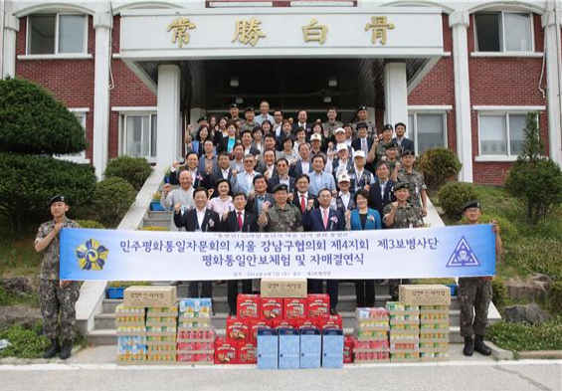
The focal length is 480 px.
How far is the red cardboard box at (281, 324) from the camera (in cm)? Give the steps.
Edge pixels: (272, 326), (294, 326)
True span ≈ 27.3 cm
Span in pixels = 294 - 272 = 22 px
Distance = focal length · true span / span in pixels = 480 · 27.3 / 22 = 595.6 cm
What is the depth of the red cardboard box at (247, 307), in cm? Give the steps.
Edge pixels: (236, 305), (260, 305)
True span ≈ 29.3 cm
Span in pixels = 260 - 236 = 24 px
Distance = focal length · true span / span in pixels = 480 · 29.3 / 24 = 586.0 cm
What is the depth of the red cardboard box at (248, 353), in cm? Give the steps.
Edge pixels: (246, 342), (246, 364)
True span ≈ 26.6 cm
Span in pixels = 364 - 342 = 22 px
Distance = focal length · true span / span in pixels = 480 · 26.6 / 22 = 580.4 cm
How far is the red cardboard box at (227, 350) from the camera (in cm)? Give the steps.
Edge pixels: (224, 336), (224, 364)
True span ≈ 33.4 cm
Span in pixels = 364 - 336 = 28 px
Distance = focal length · true span / span in pixels = 480 · 33.4 / 28 = 572.6 cm
